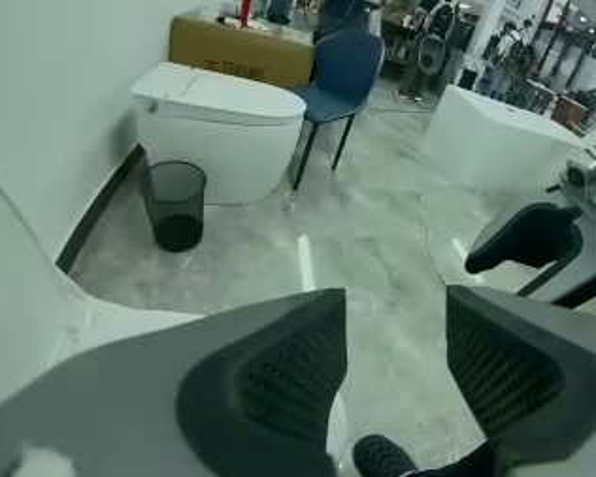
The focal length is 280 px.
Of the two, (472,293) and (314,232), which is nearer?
(472,293)

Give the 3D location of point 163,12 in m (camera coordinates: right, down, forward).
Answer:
(-0.765, -1.026, 1.167)

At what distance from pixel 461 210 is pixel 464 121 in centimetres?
70.9

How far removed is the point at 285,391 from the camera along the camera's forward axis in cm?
9.2

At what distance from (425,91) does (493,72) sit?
111.8cm

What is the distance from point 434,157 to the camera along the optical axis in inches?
80.39

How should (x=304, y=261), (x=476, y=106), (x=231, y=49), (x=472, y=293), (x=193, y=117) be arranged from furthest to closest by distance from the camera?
(x=476, y=106) → (x=231, y=49) → (x=304, y=261) → (x=193, y=117) → (x=472, y=293)

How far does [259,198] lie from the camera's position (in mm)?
1412

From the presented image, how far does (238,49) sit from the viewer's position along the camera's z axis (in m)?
1.40

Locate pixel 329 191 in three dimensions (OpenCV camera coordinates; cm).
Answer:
(16.1, -25.1, 155.7)

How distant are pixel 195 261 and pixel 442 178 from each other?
5.366 feet

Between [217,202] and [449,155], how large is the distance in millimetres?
1651

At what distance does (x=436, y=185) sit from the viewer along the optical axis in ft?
5.76

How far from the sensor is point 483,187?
1784 millimetres

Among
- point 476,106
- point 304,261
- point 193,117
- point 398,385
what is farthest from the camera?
point 476,106

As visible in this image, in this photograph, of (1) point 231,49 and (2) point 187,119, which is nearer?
(2) point 187,119

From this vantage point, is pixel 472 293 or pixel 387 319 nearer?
pixel 472 293

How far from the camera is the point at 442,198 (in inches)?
65.33

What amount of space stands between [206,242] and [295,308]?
3.826 ft

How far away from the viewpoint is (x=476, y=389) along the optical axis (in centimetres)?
8.0

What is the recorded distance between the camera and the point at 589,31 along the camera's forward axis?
2123 millimetres

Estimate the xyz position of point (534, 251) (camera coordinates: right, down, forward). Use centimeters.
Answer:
(20.5, 2.6, 20.3)

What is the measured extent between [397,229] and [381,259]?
0.24 meters
